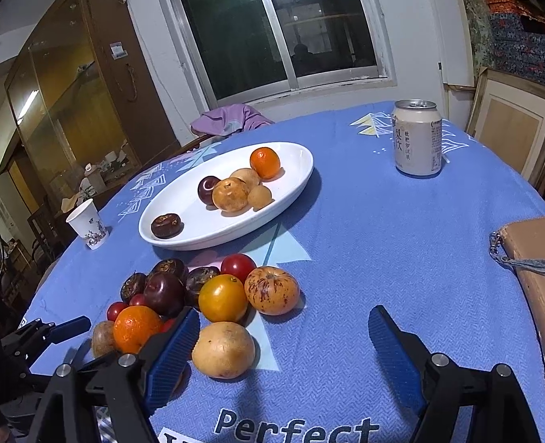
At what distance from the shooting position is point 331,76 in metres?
1.261

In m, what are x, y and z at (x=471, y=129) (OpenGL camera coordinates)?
(1.113, 0.562, -1.010)

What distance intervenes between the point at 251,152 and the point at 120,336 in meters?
0.351

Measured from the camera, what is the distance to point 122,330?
0.156m

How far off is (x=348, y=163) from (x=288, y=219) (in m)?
0.141

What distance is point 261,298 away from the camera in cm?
16.3

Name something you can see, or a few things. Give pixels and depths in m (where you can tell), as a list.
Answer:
- pale yellow fruit (223, 349): 0.139 m
- chain (495, 244)
- drink can (417, 137): 0.239 m

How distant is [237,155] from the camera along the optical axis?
0.432 meters

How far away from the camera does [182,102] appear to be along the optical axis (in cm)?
137.1

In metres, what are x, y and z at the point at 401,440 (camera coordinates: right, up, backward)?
(0.068, -0.115, -0.079)

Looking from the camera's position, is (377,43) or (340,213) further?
(377,43)

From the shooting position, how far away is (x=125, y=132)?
42.86 inches

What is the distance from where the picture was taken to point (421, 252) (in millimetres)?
181

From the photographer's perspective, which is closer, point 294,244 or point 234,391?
point 234,391

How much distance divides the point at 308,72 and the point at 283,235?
1.380 m

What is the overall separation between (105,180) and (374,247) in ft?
5.207

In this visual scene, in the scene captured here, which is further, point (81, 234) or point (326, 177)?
point (81, 234)

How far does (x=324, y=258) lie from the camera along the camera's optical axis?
0.703 ft
